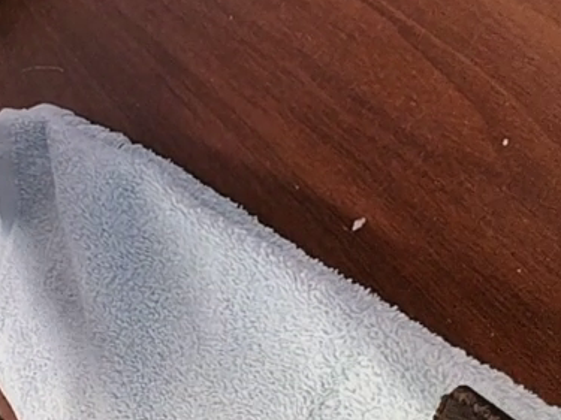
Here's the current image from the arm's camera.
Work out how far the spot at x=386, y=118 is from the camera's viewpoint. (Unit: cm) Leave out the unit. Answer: 16
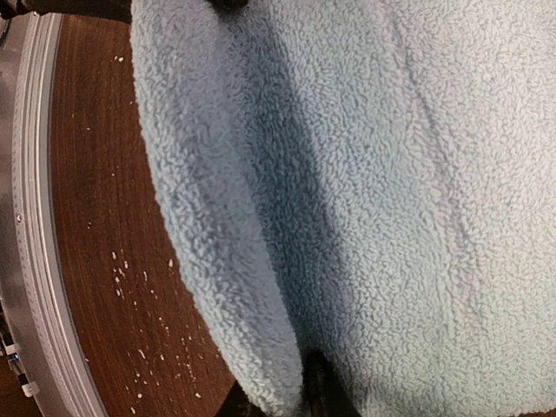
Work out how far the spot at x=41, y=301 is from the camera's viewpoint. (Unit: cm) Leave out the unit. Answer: 24
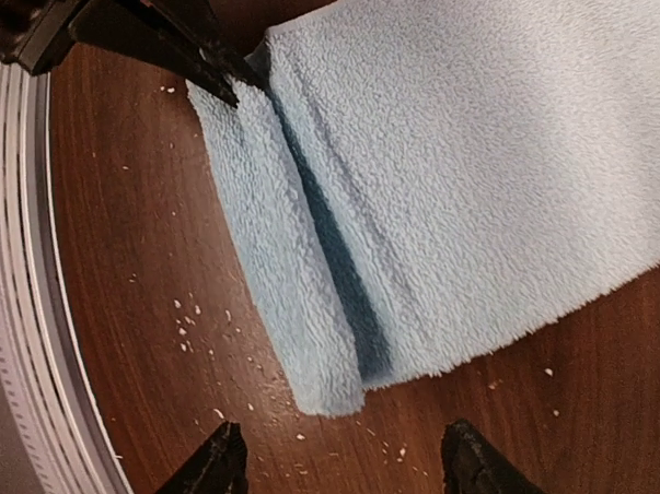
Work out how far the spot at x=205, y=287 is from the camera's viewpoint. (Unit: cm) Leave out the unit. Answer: 18
